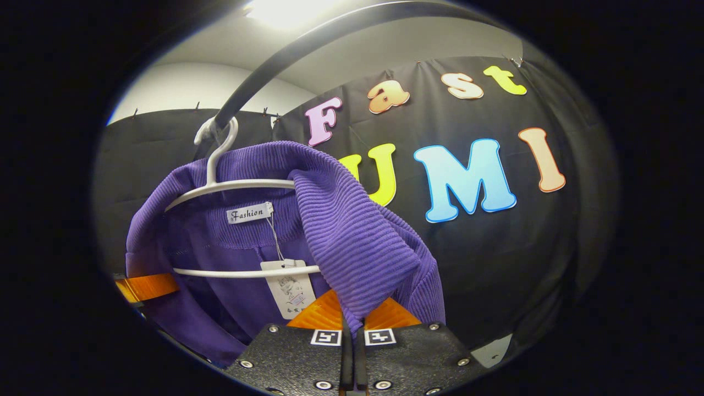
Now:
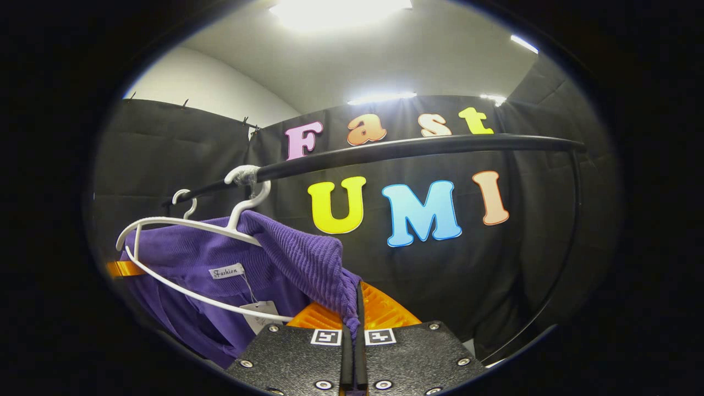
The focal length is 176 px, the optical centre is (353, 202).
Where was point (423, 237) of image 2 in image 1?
[470, 209]
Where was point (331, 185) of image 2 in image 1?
[357, 157]
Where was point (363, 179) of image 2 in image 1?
[391, 146]
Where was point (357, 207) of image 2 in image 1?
[388, 179]
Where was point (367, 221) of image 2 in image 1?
[401, 193]
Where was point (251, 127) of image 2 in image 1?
[272, 117]
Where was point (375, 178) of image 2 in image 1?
[405, 143]
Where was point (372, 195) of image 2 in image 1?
[404, 162]
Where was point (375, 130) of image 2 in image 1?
[397, 94]
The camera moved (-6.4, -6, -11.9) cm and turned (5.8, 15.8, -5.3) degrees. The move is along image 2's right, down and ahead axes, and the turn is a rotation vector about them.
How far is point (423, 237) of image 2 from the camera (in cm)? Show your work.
Same point in image 1: (470, 209)
Lens distortion: too large to triangulate
Depth by eye: about 72.2 cm
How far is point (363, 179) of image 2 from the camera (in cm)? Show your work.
Same point in image 1: (391, 146)
Lens distortion: too large to triangulate
Depth by eye: about 87.8 cm
